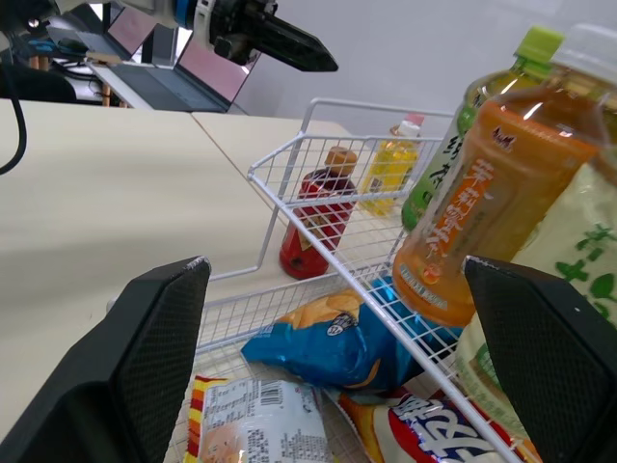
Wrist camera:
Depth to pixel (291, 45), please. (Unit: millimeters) 303 mm.
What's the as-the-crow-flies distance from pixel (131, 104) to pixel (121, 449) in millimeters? 1031 mm.
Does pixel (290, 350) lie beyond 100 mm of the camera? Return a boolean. True
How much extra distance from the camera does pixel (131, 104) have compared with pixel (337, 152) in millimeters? 557 mm.
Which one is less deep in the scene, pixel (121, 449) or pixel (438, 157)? Pixel (121, 449).
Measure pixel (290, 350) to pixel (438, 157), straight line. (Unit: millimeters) 180 mm.
